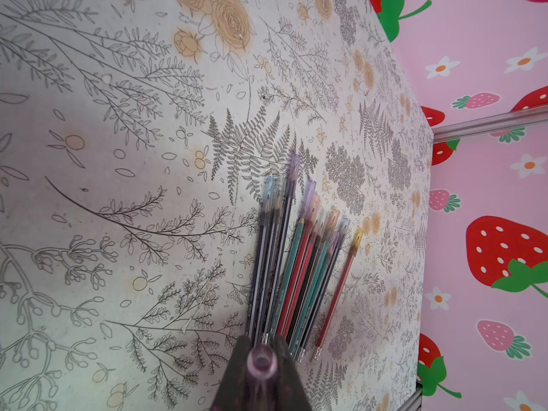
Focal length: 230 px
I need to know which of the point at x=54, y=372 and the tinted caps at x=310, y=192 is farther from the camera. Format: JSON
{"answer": "tinted caps at x=310, y=192"}
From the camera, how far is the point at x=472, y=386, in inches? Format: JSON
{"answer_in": 23.5}
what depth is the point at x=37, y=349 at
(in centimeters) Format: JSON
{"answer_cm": 11.3}
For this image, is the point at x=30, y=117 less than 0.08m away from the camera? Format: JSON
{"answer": false}
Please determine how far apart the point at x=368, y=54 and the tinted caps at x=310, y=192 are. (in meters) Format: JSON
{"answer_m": 0.286}
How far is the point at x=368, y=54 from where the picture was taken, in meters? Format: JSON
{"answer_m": 0.407}
